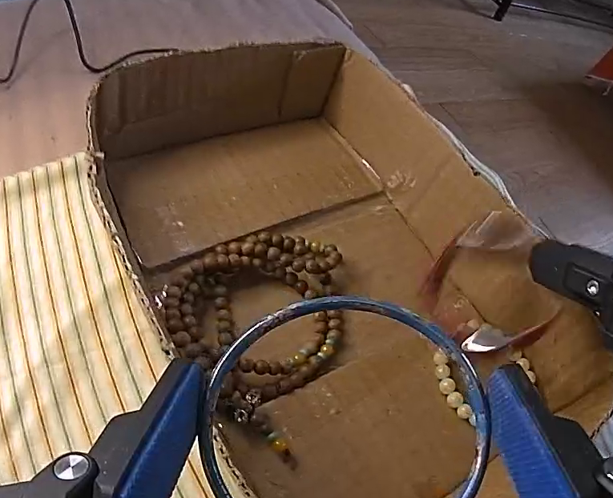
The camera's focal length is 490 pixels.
What's the z-distance of the surface at (31, 285) from the camera in mm?
217 millimetres
What's the additional depth of the surface at (328, 46) compared with the surface at (147, 390) in mm?
85 millimetres
How far off is the surface at (568, 371) from whoever took this picture in mm?
220 millimetres
Please tell me whether the surface at (396, 423) or the surface at (11, 110) is farther from the camera.
the surface at (11, 110)
Find the distance between the surface at (31, 285) and the surface at (396, 423). [mm]
186 millimetres
Kindly provide the distance between the surface at (106, 265) and the surface at (568, 371). [mm]
238 millimetres
what's the real distance the surface at (11, 110) to the surface at (328, 46)
[mm]
219 millimetres
